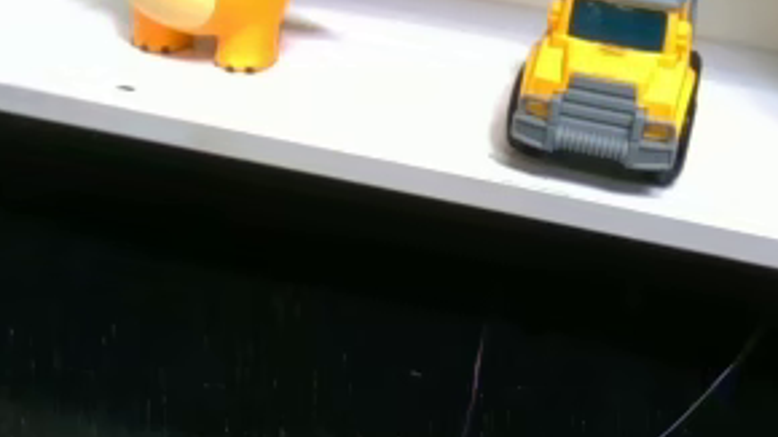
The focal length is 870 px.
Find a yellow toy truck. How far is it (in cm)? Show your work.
Location: (613, 52)
Edges: (545, 32), (698, 71)
Span in the image = sqrt((698 - 545)^2 + (71 - 32)^2) = 158 px
Actual span: about 5.3 cm
Distance from the camera = focal length * actual span / span in the image = 870 * 5.3 / 158 = 29.2 cm
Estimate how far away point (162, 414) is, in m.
0.321
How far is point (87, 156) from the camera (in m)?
0.470
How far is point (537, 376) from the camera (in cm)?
36.6
